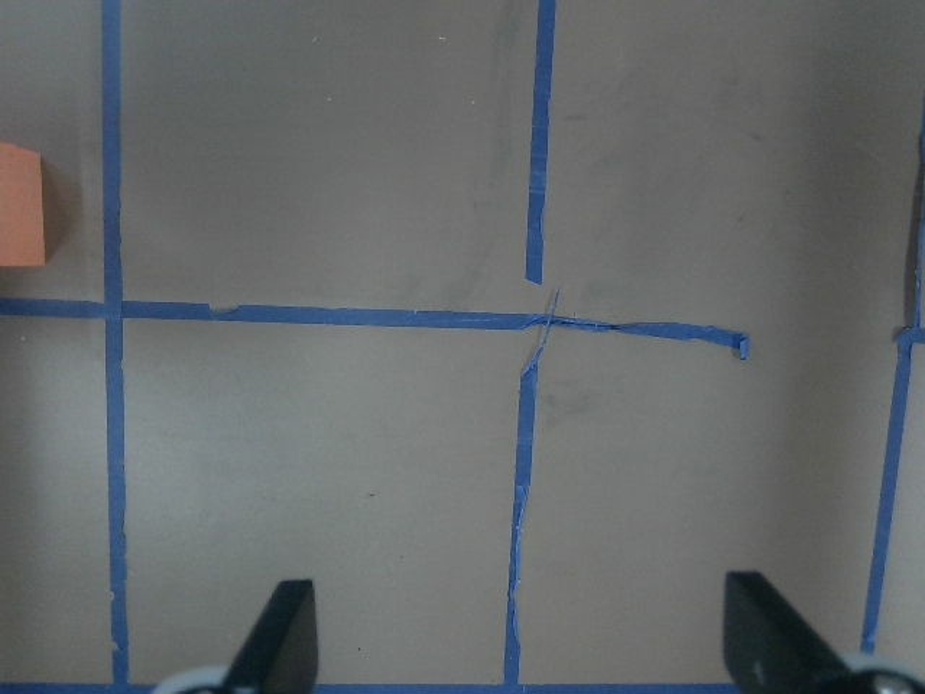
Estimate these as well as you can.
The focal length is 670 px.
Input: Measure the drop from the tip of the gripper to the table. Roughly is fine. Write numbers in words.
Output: two hundred fifty millimetres
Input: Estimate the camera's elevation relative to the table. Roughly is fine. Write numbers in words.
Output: four hundred one millimetres
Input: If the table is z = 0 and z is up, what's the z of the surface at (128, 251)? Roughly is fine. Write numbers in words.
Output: zero millimetres
